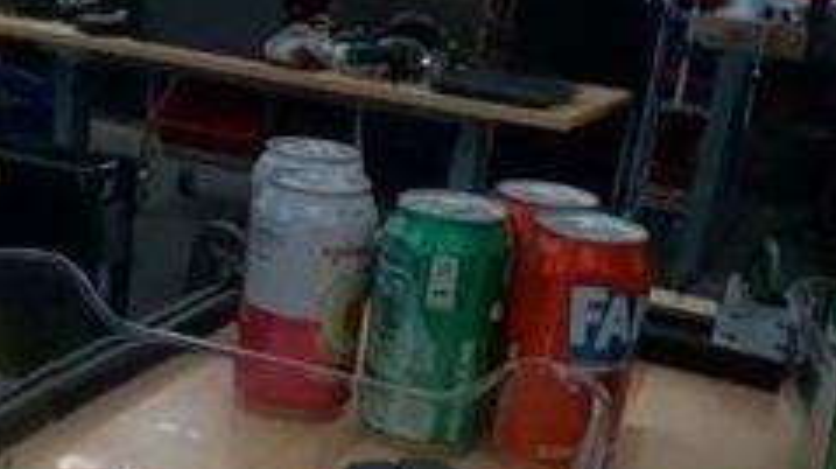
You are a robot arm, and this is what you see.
> To keep the silver can near (313,239) from colliding with the red can near (582,264), which sideways direction in the image should it not be moved, right or left?
right
> If this photo were mirrored left-to-right, would the silver can near (313,239) then appear to the right of the red can near (582,264)?
yes
